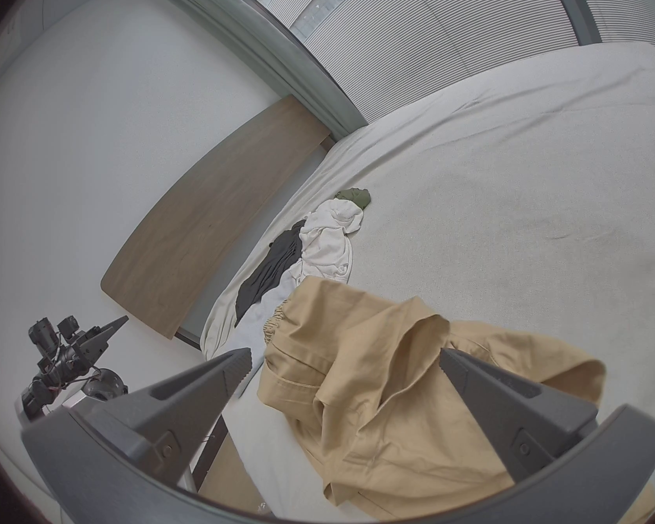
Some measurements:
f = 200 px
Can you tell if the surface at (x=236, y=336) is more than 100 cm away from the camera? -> nope
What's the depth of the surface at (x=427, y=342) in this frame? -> 13.7 cm
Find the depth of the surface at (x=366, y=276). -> 33.5 cm
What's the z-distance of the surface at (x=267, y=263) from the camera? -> 57.9 cm
